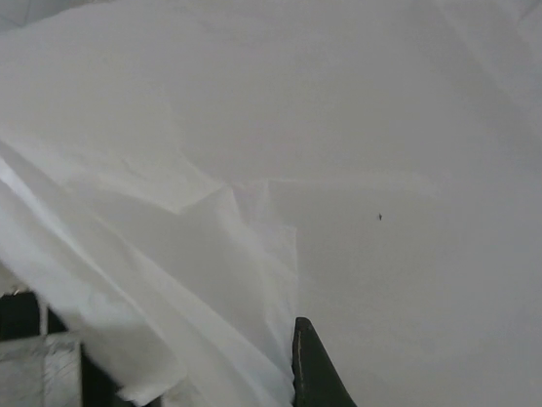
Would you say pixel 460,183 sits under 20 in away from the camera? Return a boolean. True
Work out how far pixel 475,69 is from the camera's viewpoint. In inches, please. 10 in.
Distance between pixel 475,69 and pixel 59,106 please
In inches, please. 11 in.
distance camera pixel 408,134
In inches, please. 10 in.
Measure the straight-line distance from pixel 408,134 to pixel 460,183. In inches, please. 2 in.
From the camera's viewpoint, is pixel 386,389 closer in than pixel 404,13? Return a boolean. True
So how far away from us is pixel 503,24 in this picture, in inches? 10 in.
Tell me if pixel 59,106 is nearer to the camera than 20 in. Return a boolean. True
